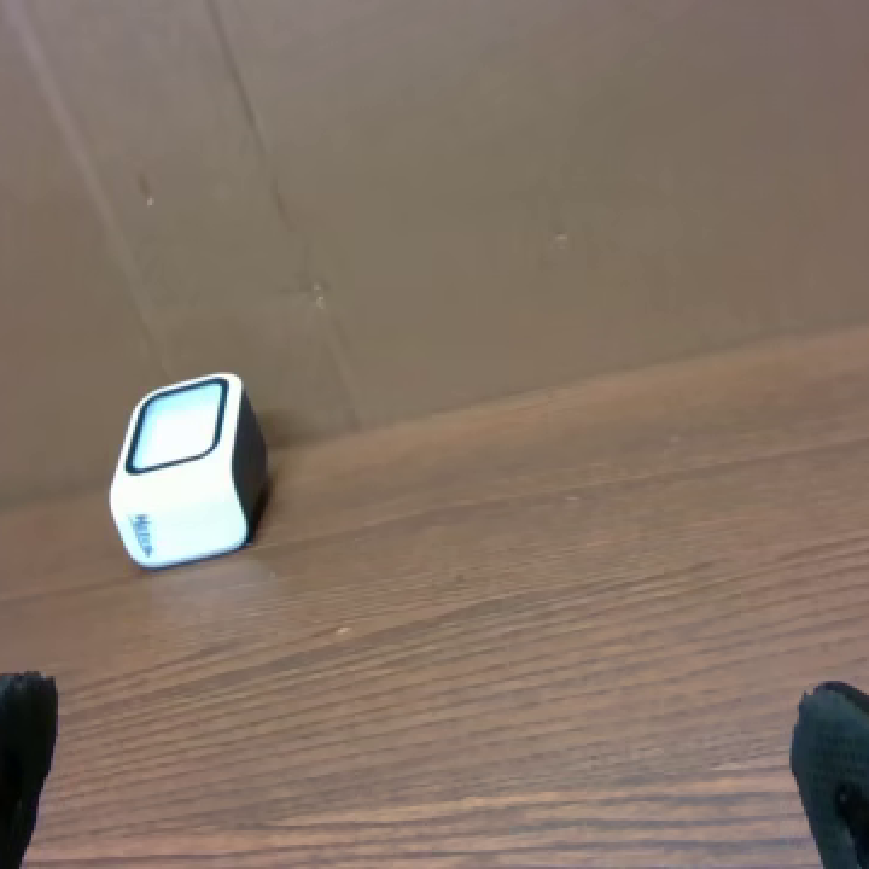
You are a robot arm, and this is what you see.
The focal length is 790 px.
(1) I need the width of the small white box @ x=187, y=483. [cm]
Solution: About 11.1 centimetres across.
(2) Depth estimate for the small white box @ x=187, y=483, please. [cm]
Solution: Somewhere near 52.2 centimetres.
